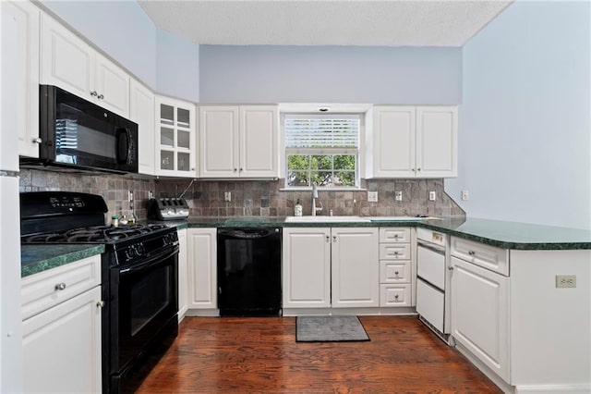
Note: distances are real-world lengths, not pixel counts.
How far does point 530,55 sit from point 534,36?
0.76 feet

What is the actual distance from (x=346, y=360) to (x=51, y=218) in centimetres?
218

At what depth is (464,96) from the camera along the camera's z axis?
136 inches

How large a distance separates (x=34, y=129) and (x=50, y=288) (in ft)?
2.73

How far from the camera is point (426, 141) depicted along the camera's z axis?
319cm

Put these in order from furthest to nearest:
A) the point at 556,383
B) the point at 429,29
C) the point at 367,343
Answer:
1. the point at 429,29
2. the point at 367,343
3. the point at 556,383

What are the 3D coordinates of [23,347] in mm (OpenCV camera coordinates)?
(-974, 538, 1066)

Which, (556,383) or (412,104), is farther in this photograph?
(412,104)

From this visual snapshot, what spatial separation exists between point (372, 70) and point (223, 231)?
2.31m

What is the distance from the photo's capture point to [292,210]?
11.5ft

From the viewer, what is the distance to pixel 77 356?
1.35 meters

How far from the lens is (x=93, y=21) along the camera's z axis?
1.97 meters

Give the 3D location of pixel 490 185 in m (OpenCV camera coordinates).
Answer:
(2.30, -0.14, 3.51)

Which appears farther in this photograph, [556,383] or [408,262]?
[408,262]

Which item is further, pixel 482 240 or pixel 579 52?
pixel 579 52

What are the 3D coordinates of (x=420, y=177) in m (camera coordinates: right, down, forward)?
(1.35, -0.21, 3.22)

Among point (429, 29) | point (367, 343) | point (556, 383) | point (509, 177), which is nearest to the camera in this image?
point (556, 383)

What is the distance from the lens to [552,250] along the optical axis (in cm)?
162

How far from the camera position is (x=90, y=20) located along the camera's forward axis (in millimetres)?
1933

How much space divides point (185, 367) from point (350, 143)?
2.82 metres

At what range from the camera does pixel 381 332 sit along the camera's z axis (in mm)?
2568

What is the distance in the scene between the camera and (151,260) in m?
1.95

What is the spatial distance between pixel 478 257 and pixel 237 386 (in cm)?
173
